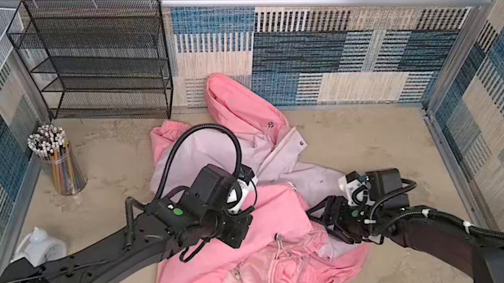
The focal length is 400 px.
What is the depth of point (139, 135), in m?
1.167
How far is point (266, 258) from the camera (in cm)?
82.8
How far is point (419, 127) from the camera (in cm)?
117.8
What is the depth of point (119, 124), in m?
1.202
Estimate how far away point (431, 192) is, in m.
1.029
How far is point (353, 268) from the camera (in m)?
0.894
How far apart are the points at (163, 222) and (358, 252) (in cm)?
53.5
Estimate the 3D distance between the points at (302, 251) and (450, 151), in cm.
60.7
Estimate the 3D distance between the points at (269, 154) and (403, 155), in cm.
38.4
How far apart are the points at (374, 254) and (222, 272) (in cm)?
35.5
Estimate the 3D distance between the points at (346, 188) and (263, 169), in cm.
23.1
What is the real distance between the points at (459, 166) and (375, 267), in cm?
44.6
